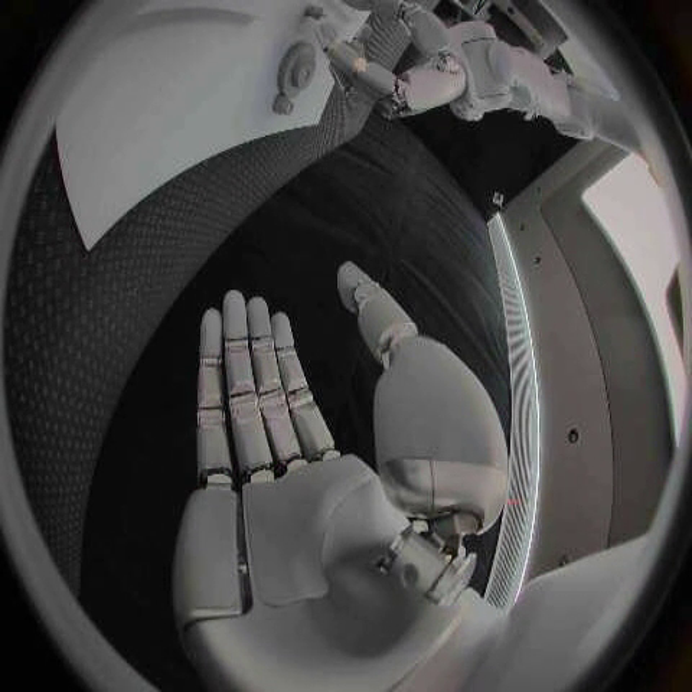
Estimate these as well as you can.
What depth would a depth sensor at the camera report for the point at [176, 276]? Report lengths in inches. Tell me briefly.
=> Depth: 7.4 inches.
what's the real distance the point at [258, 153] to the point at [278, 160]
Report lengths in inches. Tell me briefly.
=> 3.0 inches or so.
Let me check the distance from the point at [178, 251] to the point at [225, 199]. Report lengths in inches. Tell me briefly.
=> I'd say 3.4 inches.
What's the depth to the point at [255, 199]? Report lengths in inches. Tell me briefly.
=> Estimated at 11.3 inches.
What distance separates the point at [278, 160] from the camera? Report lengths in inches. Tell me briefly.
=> I'd estimate 10.7 inches.
